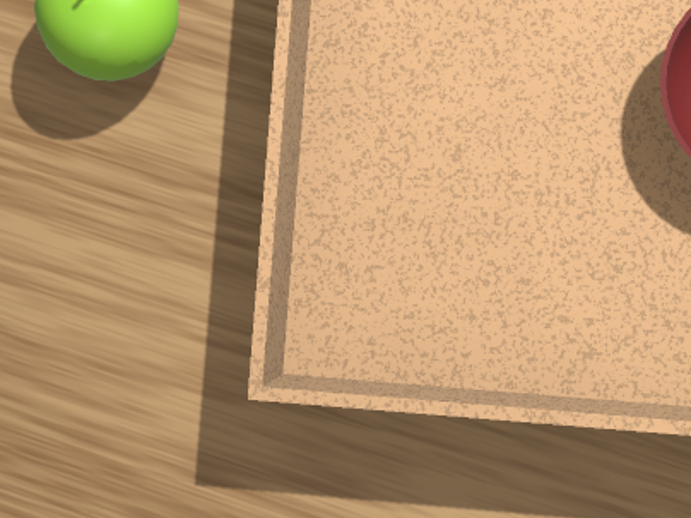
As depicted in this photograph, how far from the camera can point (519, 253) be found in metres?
0.604

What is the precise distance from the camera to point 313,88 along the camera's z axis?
24.20 inches

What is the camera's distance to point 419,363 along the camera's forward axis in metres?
0.607

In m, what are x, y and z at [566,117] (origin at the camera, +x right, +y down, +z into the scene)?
(0.121, -0.078, 0.603)

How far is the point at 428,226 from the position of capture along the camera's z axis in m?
0.608

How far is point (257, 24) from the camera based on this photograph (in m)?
0.621

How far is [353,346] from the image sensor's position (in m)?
0.610

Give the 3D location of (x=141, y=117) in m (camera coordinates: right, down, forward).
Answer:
(-0.115, -0.080, 0.626)

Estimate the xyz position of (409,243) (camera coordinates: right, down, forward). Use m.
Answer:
(0.035, -0.009, 0.609)

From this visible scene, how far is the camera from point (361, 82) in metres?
0.612

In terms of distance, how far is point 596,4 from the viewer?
0.602 meters

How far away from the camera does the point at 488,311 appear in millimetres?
605
